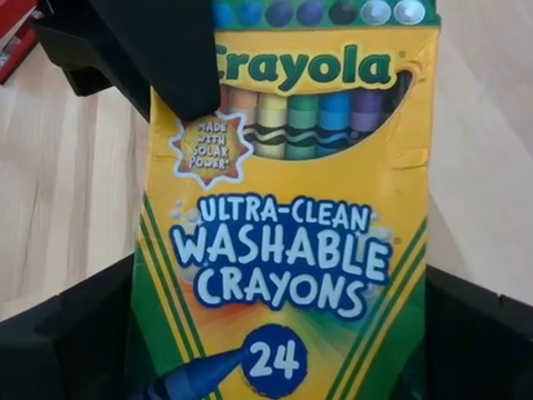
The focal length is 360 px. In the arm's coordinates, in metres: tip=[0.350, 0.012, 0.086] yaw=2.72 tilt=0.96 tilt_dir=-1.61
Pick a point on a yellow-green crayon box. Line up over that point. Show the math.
Yellow-green crayon box: at (278, 293)
Going straight down, the gripper lands at: (261, 262)
Offset right in the picture ≈ 0.012 m
Offset up in the picture ≈ -0.015 m
Picture right, in the arm's axes = (cos(yaw), sin(yaw)) = (cos(2.72), sin(2.72)) = (-0.912, 0.409)
Picture up, in the arm's axes = (-sin(yaw), cos(yaw)) = (-0.409, -0.912)
Move = offset right × picture right + offset up × picture up = 0.012 × (-0.912, 0.409) + (-0.015) × (-0.409, -0.912) = (-0.005, 0.019) m
New position = tip + move = (0.350, 0.012) + (-0.005, 0.019) = (0.345, 0.031) m
Distance to move = √((-0.005)² + 0.019²) = 0.01965 m
Lined up before the move (within 0.02 m)? 0.01965 < 0.02, so yes
